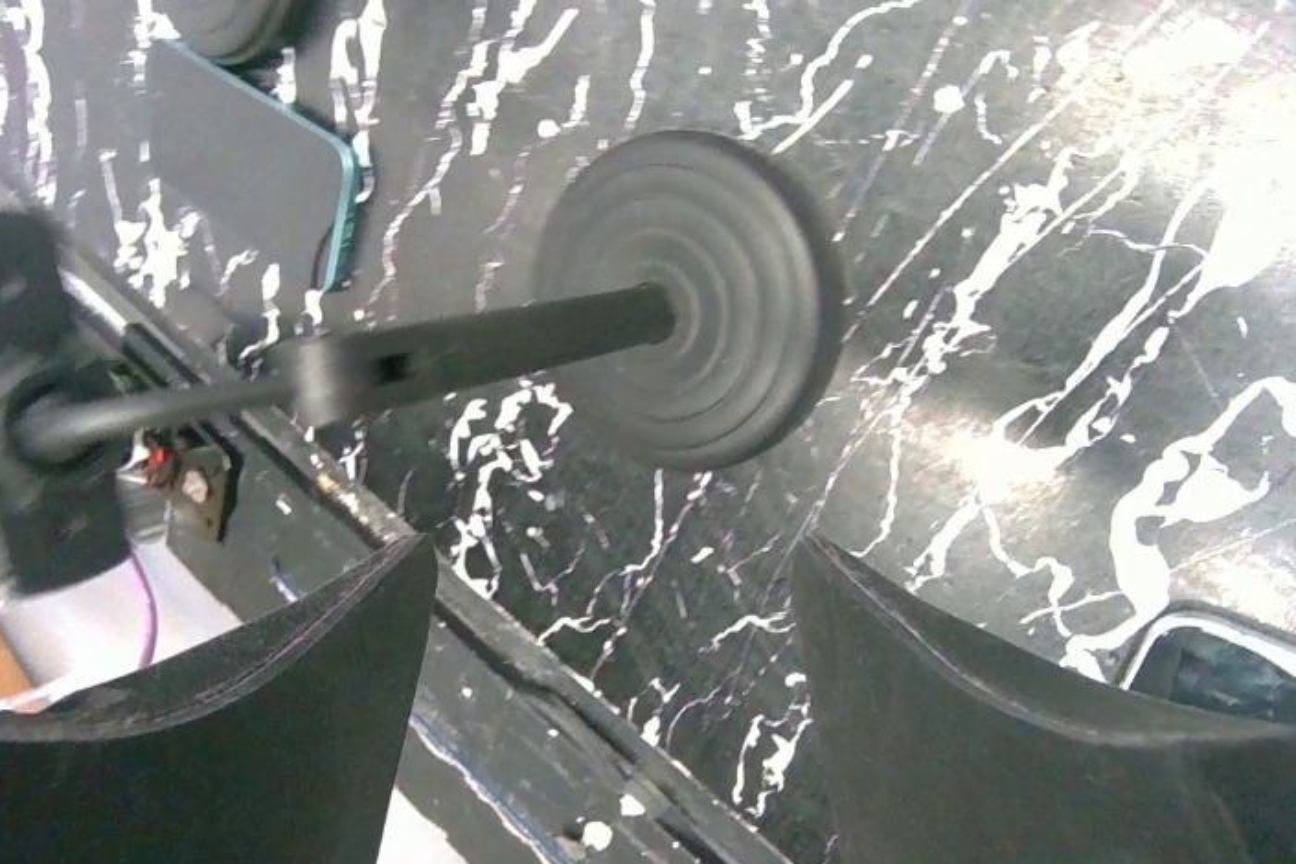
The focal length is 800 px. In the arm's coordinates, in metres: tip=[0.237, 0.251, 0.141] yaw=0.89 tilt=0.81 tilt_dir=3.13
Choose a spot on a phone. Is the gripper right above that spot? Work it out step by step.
Phone: pixel (260, 166)
Going straight down, the gripper lands at: (838, 425)
Error right in the image ≈ -0.275 m
Error up in the image ≈ 0.089 m
Image right, in the arm's axes = (cos(yaw), sin(yaw)) = (cos(0.89), sin(0.89)) = (0.629, 0.777)
Image up, in the arm's axes = (-sin(yaw), cos(yaw)) = (-0.777, 0.629)
Move = error right * image right + error up * image up = -0.275 * (0.629, 0.777) + 0.089 * (-0.777, 0.629) = (-0.242, -0.158) m
Target = tip + move = (0.237, 0.251) + (-0.242, -0.158) = (-0.005, 0.093) m
Length of the move = sqrt((-0.242)^2 + (-0.158)^2) = 0.289 m
Lined up (within 0.02 m)? 0.289 >= 0.02, so no
